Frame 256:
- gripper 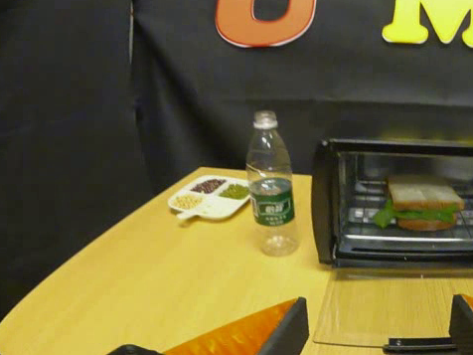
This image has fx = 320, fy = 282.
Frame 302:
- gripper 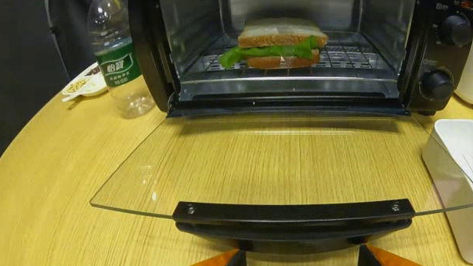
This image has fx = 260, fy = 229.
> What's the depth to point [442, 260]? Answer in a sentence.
The depth of point [442, 260] is 0.113 m.
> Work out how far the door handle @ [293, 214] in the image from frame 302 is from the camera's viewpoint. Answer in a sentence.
The door handle @ [293, 214] in the image from frame 302 lies at roughly 0.114 m from the camera.
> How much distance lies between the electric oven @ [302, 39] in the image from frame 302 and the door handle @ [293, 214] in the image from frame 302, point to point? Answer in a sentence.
The electric oven @ [302, 39] in the image from frame 302 and the door handle @ [293, 214] in the image from frame 302 sit about 0.208 m from each other.
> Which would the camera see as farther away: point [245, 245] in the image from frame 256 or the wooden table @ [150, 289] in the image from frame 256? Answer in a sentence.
Seen from the camera, of point [245, 245] in the image from frame 256 and the wooden table @ [150, 289] in the image from frame 256 the further one is point [245, 245] in the image from frame 256.
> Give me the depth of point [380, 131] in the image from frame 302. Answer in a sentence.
Point [380, 131] in the image from frame 302 appears at a camera distance of 0.229 m.
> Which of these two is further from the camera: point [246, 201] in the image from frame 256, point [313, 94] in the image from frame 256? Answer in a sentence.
Comparing point [313, 94] in the image from frame 256 and point [246, 201] in the image from frame 256, the more distant object is point [313, 94] in the image from frame 256.
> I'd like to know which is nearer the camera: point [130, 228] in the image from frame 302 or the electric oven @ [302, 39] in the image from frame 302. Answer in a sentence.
Between point [130, 228] in the image from frame 302 and the electric oven @ [302, 39] in the image from frame 302, the one more in the foreground is point [130, 228] in the image from frame 302.
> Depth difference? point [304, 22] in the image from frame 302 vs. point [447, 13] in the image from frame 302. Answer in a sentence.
The range offset of point [304, 22] in the image from frame 302 beyond point [447, 13] in the image from frame 302 is 0.159 m.
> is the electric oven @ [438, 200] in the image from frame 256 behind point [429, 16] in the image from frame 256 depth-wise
nope
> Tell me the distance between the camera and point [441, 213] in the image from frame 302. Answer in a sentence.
Relative to the camera, point [441, 213] in the image from frame 302 sits at a depth of 0.142 m.
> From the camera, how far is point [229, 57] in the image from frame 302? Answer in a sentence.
The distance from the camera to point [229, 57] in the image from frame 302 comes out to 0.268 m.
